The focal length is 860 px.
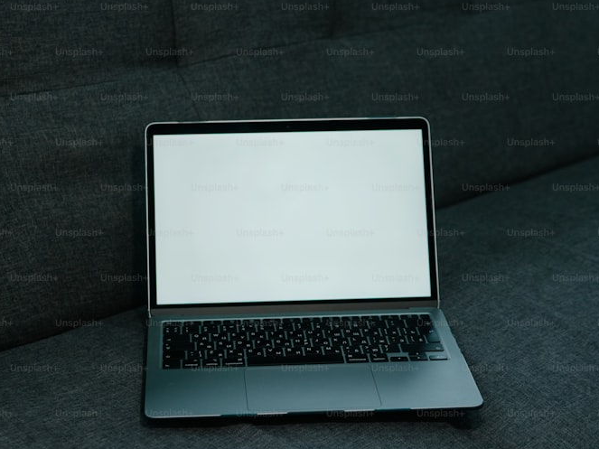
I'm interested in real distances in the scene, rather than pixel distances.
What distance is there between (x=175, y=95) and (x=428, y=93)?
1.58 ft

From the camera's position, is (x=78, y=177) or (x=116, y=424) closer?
(x=116, y=424)

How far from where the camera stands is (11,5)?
1.11m

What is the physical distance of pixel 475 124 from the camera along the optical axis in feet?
5.12

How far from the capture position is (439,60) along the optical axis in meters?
1.52

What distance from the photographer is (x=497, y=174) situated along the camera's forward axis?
5.29 ft

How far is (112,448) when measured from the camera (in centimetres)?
91

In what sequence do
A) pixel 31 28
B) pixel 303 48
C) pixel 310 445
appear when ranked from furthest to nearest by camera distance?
pixel 303 48 → pixel 31 28 → pixel 310 445

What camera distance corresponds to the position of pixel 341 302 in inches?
45.3

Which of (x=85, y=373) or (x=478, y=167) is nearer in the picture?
(x=85, y=373)

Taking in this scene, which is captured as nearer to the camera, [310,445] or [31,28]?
[310,445]

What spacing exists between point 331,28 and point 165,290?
0.55 m

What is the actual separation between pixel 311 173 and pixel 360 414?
35 cm

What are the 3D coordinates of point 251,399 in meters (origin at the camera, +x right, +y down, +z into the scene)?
(-0.05, 0.20, 0.97)

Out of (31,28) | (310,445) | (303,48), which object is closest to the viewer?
(310,445)

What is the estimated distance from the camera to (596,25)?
173 cm

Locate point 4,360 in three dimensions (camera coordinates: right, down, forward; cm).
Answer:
(-37, 17, 108)

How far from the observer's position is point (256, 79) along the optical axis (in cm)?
132

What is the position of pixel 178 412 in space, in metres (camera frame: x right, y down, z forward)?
(-0.13, 0.21, 0.95)

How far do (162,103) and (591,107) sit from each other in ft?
3.00

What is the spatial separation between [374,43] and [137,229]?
0.54m

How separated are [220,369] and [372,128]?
0.40m

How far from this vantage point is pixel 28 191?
111cm
